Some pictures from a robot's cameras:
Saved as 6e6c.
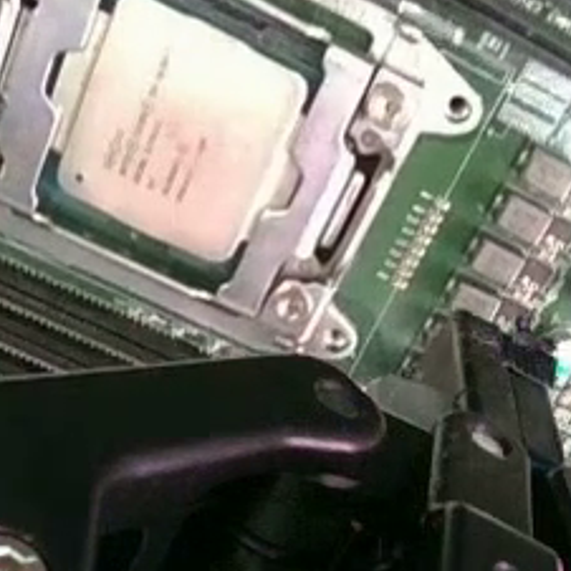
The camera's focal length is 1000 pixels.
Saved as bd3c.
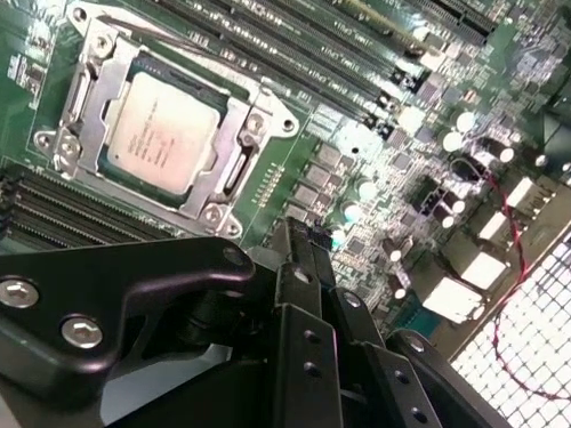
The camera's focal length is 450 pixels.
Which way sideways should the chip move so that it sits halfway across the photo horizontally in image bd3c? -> right
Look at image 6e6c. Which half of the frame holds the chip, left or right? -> left
